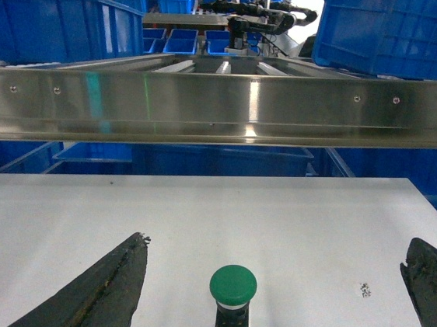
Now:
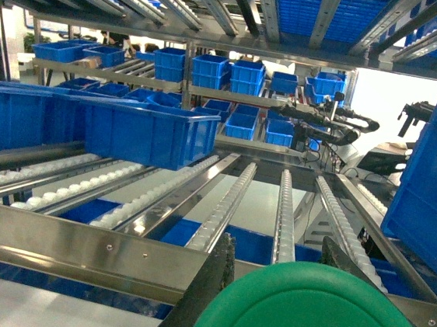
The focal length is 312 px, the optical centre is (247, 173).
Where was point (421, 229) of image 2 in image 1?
[346, 38]
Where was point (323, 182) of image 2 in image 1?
[265, 65]
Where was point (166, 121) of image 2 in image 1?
[74, 5]
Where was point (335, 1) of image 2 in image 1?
out of view
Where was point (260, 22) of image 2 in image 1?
out of view
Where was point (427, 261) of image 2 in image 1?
[354, 65]
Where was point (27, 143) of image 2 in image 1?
out of view
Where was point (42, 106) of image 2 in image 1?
out of view
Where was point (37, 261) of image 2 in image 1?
out of view
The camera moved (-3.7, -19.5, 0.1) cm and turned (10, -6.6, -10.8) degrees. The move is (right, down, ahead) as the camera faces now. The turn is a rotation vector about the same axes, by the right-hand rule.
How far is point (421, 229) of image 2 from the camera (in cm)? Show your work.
In image 1: (346, 38)
Lens distortion: small
With the camera's turn undone = (346, 38) rotated by (-10, 6.6, 10.8) degrees = (399, 117)
Parallax in y = 117 - 229 = -112 px
Pixels from centre = 117 - 173 = -56 px
Depth = (focal length × move down - pixels from centre × move ahead) / parallax = (312 × (-19.5) - (-56) × 0.1) / (-112) = (-6084 - (-5.6)) / (-112) = -6078.4 / (-112) = 54.3 cm
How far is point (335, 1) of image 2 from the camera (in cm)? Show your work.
In image 1: out of view, so can't triangulate
Depth ≈ 71.5 cm
